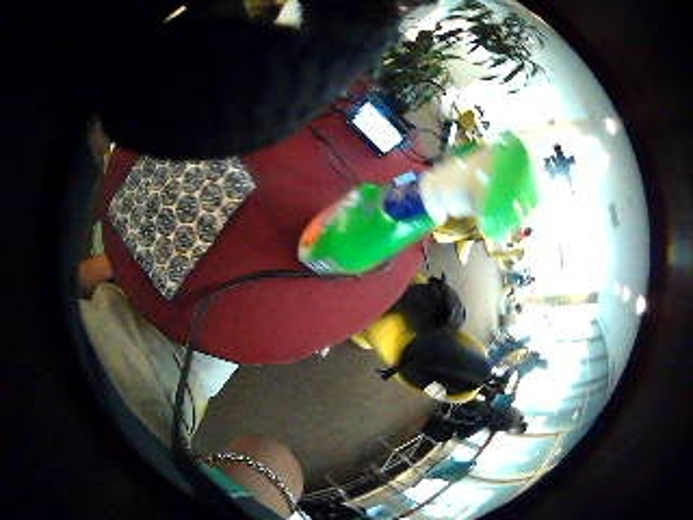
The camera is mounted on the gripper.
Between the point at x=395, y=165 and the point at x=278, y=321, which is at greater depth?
the point at x=395, y=165
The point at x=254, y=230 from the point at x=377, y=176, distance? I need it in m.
I get 0.300m.
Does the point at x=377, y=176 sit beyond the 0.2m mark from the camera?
yes
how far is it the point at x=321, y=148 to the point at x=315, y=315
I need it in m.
Roughly 0.326m in a straight line.
